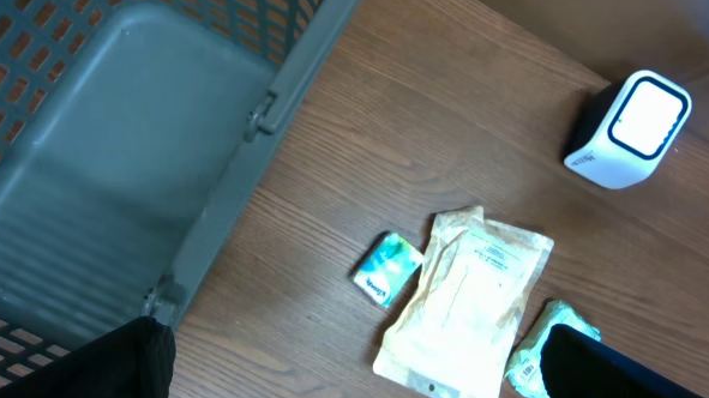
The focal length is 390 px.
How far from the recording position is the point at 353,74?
0.497 metres

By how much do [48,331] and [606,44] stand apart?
2.381 feet

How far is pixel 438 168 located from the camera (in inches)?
19.52

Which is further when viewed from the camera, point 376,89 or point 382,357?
point 376,89

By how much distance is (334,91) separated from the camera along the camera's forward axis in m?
0.490

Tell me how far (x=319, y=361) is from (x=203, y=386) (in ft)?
0.423

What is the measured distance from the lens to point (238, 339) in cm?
43.2

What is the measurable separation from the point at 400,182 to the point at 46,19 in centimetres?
39.1

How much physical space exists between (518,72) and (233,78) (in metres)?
0.375

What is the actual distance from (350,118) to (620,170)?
1.112 feet

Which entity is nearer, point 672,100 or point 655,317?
point 672,100

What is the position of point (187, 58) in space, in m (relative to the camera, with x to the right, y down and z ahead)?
(-0.187, -0.158, 0.436)

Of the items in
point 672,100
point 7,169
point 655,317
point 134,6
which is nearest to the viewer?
point 7,169

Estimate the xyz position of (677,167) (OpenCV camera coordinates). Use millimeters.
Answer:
(457, -45, 549)

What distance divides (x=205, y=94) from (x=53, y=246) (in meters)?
0.222

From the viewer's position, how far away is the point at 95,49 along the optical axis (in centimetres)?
41.4

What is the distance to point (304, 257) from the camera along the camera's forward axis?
45.5 cm

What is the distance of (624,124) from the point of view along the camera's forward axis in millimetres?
462

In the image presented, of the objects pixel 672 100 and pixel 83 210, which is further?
pixel 672 100

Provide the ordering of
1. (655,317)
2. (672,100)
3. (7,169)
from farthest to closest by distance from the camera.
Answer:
(655,317)
(672,100)
(7,169)

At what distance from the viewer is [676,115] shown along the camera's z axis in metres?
0.461

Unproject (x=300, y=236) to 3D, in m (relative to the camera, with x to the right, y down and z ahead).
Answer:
(-0.064, 0.045, 0.458)

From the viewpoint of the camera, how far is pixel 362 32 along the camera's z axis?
1.665 ft
